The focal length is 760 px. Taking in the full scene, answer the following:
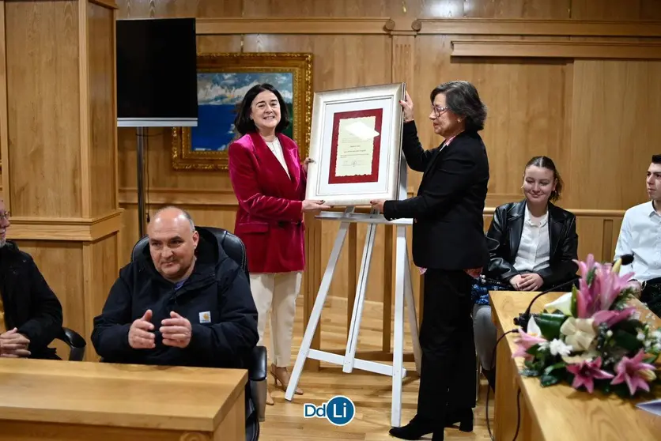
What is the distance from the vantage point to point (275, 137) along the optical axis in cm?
358

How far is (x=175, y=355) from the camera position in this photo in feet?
7.42

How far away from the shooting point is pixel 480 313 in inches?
138

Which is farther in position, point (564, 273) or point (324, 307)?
point (324, 307)

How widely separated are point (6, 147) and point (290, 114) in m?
2.37

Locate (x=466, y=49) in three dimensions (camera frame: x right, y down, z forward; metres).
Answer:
(0.94, -1.19, 5.23)

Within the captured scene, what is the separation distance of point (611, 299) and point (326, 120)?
197 centimetres

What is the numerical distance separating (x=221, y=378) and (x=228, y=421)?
0.14 metres

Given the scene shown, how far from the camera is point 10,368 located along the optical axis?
6.46ft

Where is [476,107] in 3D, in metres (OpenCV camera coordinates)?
(0.57, -0.45, 2.96)

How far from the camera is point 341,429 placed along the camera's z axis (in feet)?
10.9

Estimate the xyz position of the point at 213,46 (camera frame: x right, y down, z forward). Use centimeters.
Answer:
(-85, -126, 546)

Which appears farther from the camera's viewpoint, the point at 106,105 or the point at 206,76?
the point at 206,76

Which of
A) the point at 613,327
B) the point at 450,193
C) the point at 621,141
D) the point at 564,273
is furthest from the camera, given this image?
the point at 621,141

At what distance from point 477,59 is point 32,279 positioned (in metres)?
3.57

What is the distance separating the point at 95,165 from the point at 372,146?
4.19 ft

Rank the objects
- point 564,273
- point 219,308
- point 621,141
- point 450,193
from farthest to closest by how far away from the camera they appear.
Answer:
point 621,141 > point 564,273 > point 450,193 > point 219,308

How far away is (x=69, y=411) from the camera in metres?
1.68

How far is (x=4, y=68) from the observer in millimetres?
3352

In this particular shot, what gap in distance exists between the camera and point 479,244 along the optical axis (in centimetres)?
299

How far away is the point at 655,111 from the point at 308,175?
9.68ft

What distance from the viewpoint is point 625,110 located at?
522 centimetres

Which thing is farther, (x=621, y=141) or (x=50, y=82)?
(x=621, y=141)
